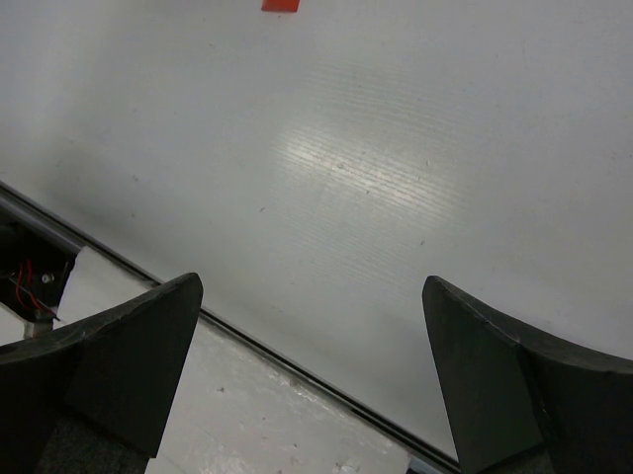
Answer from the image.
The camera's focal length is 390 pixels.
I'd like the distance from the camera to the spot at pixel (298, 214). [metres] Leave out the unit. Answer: 0.337
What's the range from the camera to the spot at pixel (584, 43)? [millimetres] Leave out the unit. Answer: 260
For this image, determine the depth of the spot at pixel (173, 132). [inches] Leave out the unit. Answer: 15.6
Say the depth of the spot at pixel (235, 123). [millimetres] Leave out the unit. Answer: 367
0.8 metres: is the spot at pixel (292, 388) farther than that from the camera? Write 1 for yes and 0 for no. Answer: 0
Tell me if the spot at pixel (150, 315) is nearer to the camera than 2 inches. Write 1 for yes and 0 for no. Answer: 0
